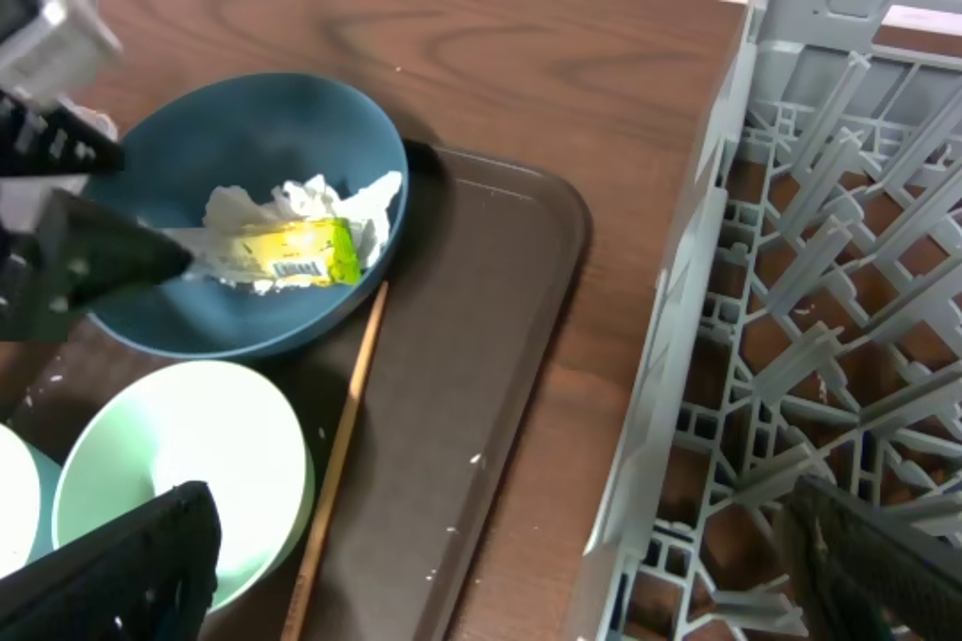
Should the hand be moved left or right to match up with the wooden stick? left
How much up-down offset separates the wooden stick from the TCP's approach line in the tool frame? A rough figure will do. 17 cm down
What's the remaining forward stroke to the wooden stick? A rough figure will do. 14 cm
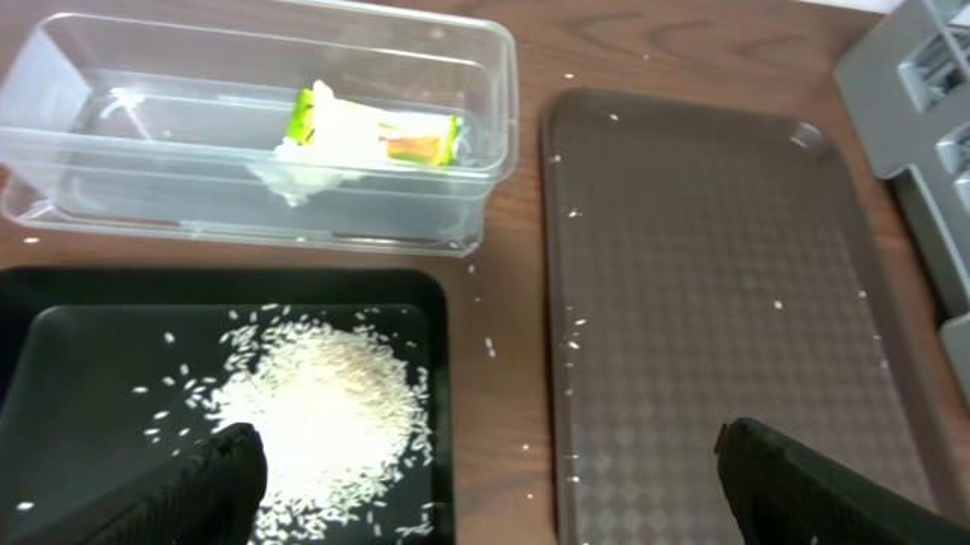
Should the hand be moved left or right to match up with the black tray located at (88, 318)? left
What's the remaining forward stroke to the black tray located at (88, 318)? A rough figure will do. 20 cm
